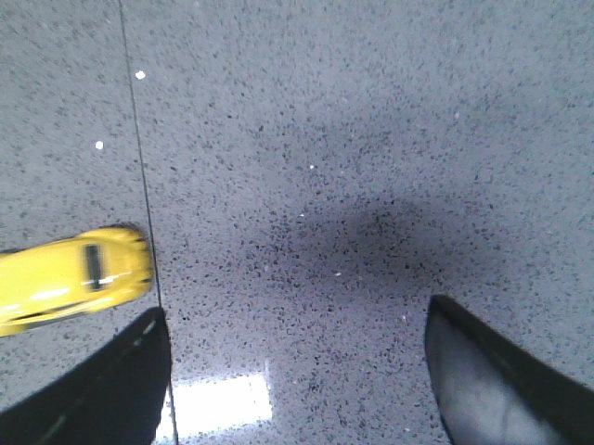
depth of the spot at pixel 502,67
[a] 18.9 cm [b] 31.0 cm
b
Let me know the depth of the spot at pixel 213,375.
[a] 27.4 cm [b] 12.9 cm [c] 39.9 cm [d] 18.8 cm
a
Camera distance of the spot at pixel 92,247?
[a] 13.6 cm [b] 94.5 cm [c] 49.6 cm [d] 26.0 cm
d
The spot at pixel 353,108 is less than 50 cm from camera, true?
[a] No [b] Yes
b
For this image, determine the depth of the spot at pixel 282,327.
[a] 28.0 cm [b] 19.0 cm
a
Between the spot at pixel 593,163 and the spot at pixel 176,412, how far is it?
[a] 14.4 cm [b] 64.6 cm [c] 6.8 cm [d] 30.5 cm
d
